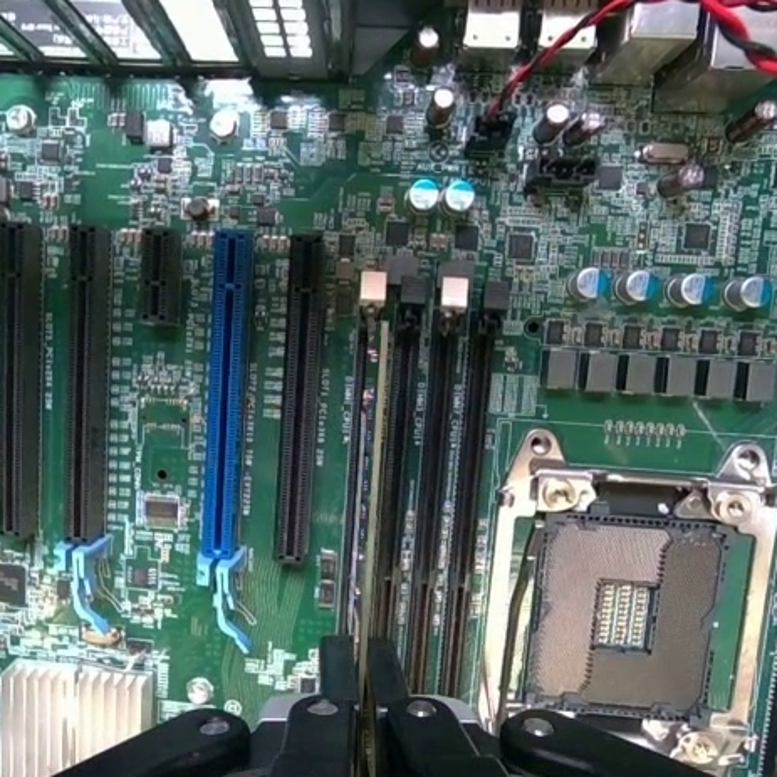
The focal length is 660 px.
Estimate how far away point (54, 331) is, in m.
0.192
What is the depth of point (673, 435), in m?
0.181
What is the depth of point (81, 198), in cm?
18.8
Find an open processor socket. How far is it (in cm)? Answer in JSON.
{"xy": [626, 613], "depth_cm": 18.7}
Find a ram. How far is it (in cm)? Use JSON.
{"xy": [375, 487], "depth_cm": 18.5}
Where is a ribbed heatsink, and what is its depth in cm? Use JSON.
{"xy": [74, 724], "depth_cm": 19.6}
